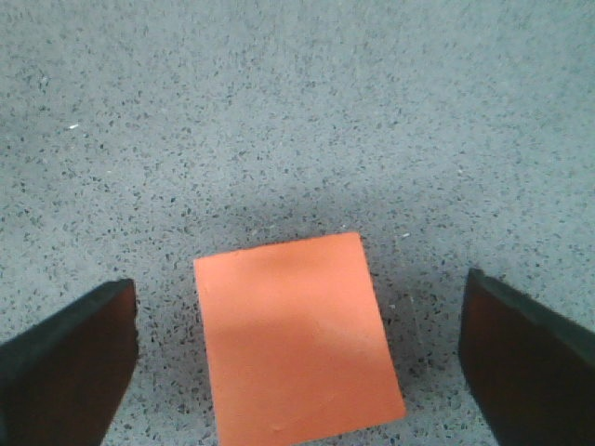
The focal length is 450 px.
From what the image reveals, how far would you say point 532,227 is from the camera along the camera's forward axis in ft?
0.80

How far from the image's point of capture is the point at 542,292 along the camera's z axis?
230mm

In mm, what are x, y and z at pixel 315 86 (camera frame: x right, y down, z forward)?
(10, -66, 261)

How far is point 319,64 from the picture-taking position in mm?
267

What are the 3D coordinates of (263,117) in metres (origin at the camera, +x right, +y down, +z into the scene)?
(-0.019, -0.046, 0.249)

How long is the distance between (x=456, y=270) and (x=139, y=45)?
0.21 meters

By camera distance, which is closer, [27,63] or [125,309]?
[125,309]

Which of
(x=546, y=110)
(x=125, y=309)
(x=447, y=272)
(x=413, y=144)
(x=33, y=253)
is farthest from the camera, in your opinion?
(x=546, y=110)

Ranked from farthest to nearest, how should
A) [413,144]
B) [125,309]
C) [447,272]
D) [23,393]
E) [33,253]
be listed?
1. [413,144]
2. [447,272]
3. [33,253]
4. [125,309]
5. [23,393]

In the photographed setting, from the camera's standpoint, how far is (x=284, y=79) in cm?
26.0

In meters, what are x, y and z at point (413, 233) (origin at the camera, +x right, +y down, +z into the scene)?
(0.059, 0.016, 0.233)

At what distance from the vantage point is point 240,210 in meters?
0.23

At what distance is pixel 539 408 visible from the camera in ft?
0.25

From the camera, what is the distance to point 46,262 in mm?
206

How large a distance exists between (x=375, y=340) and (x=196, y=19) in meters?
0.21

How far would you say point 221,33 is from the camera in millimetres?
267

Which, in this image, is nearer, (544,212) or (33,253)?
(33,253)

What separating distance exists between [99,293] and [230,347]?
0.06 metres

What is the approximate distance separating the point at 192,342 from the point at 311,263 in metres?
0.08

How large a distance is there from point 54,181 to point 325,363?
0.521 ft

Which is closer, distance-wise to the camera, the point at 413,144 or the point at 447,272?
the point at 447,272

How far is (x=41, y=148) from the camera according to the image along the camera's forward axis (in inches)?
8.90
